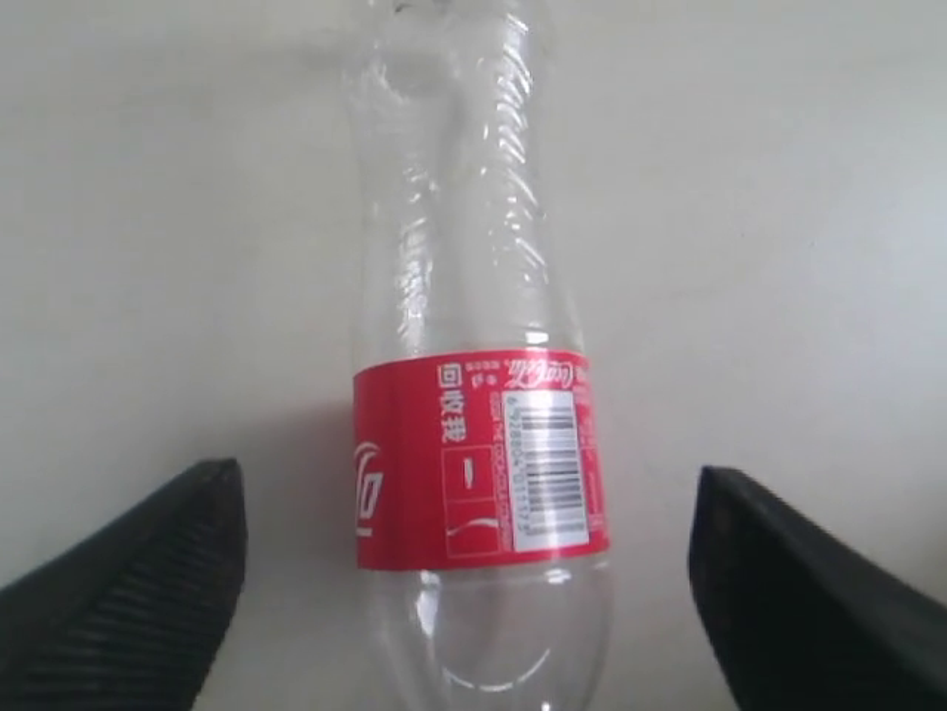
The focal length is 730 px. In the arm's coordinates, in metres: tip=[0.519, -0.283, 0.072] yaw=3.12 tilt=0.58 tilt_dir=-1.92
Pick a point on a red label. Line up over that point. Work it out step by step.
Red label: pixel (478, 455)
Spot straight below the gripper: (441, 503)
Error right in the picture ≈ 0.008 m
Error up in the picture ≈ 0.010 m
Picture right, in the arm's axes = (cos(yaw), sin(yaw)) = (cos(3.12), sin(3.12)) = (-1.000, 0.022)
Picture up, in the arm's axes = (-sin(yaw), cos(yaw)) = (-0.022, -1.000)
Move = error right * picture right + error up * picture up = 0.008 * (-1.000, 0.022) + 0.010 * (-0.022, -1.000) = (-0.008, -0.010) m
New position = tip + move = (0.519, -0.283) + (-0.008, -0.010) = (0.511, -0.293) m
Distance to move = sqrt((-0.008)^2 + (-0.010)^2) = 0.013 m
Lined up to begin with (within 0.02 m)? 0.013 < 0.02, so yes
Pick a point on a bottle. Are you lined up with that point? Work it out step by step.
Bottle: pixel (481, 529)
Spot straight below the gripper: (441, 503)
Error right in the picture ≈ 0.008 m
Error up in the picture ≈ -0.006 m
Picture right, in the arm's axes = (cos(yaw), sin(yaw)) = (cos(3.12), sin(3.12)) = (-1.000, 0.022)
Picture up, in the arm's axes = (-sin(yaw), cos(yaw)) = (-0.022, -1.000)
Move = error right * picture right + error up * picture up = 0.008 * (-1.000, 0.022) + (-0.006) * (-0.022, -1.000) = (-0.008, 0.006) m
New position = tip + move = (0.519, -0.283) + (-0.008, 0.006) = (0.511, -0.277) m
Distance to move = sqrt((-0.008)^2 + 0.006^2) = 0.010 m
Lined up (within 0.02 m)? 0.010 < 0.02, so yes
